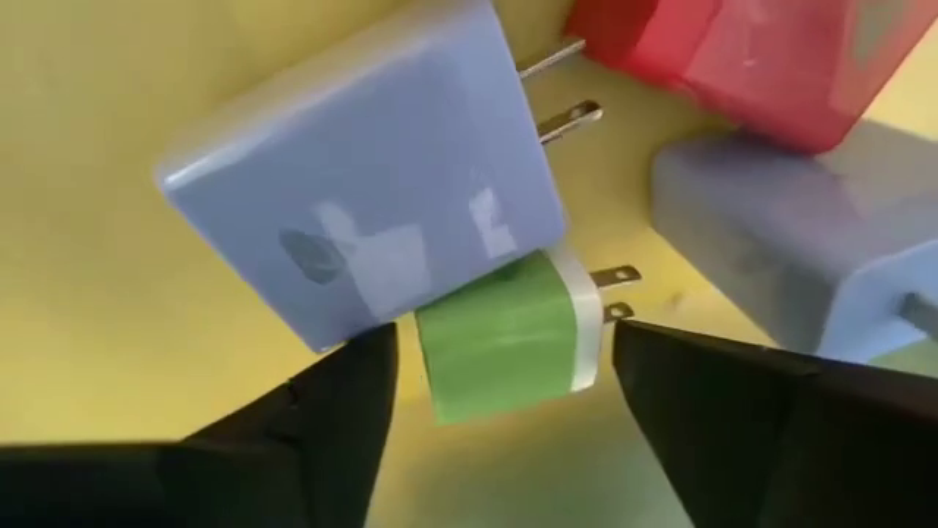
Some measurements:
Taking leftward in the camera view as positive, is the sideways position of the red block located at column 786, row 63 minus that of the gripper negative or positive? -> negative
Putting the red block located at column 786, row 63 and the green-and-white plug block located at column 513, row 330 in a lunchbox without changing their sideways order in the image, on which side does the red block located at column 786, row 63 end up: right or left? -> right
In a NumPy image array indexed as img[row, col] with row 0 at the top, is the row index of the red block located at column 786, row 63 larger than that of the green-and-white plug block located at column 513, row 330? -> no
